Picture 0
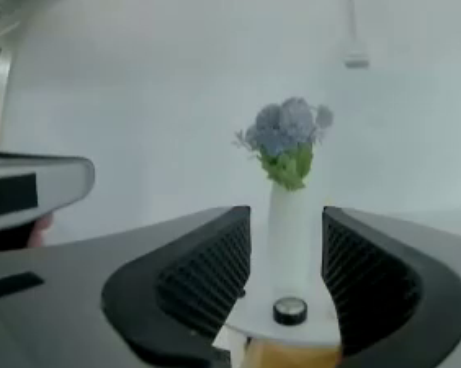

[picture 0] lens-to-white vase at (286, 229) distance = 434 millimeters.
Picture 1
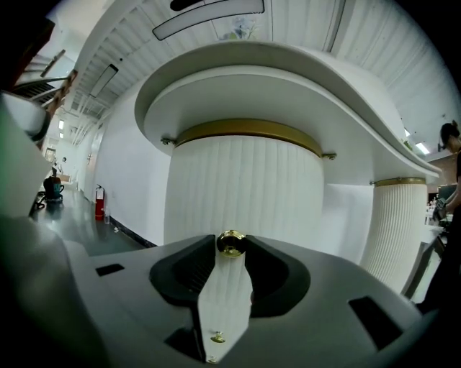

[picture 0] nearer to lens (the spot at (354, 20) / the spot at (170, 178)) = The spot at (354, 20).
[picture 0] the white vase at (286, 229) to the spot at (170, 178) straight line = 819 millimeters.
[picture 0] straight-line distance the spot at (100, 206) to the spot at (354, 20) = 1564 millimeters.
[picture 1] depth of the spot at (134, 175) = 897 millimeters.
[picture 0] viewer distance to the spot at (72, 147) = 1491 millimeters.
